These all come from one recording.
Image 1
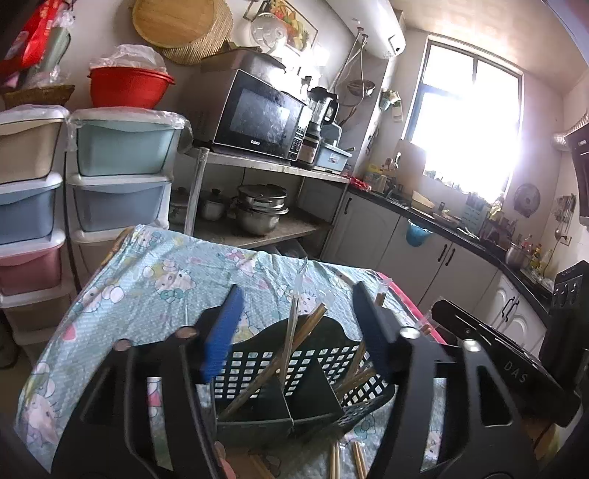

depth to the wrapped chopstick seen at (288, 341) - 0.165 m.
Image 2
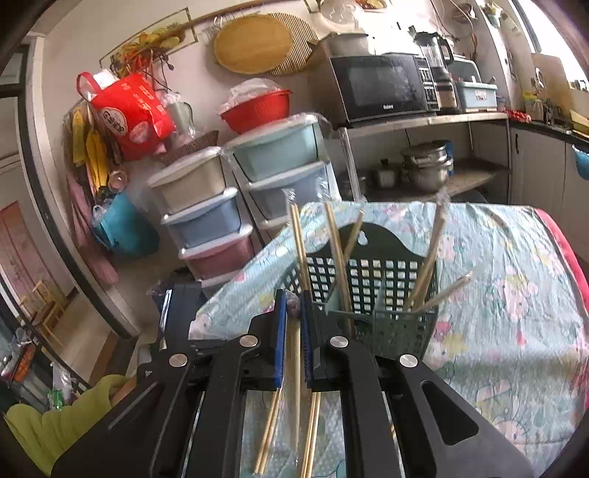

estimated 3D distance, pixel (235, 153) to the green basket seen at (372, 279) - 0.657 m.
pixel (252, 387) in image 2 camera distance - 0.065 m.
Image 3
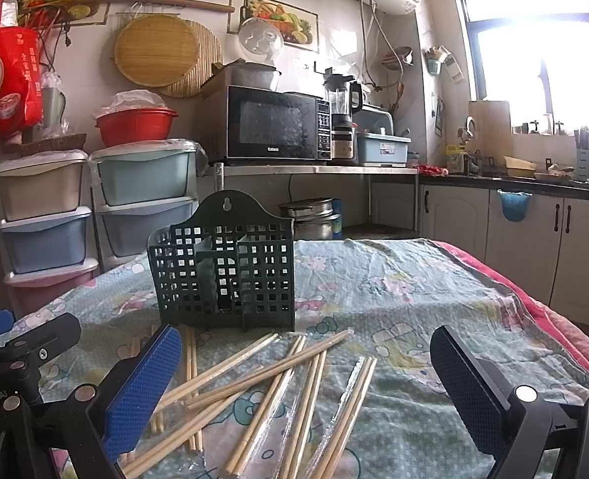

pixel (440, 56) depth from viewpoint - 1.675 m.
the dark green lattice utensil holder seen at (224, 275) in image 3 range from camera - 0.350 m.
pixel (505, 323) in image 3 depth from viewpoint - 0.304 m.
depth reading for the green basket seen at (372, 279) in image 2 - 0.252 m.
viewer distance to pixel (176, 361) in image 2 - 0.063 m.
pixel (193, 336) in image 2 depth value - 0.386 m.
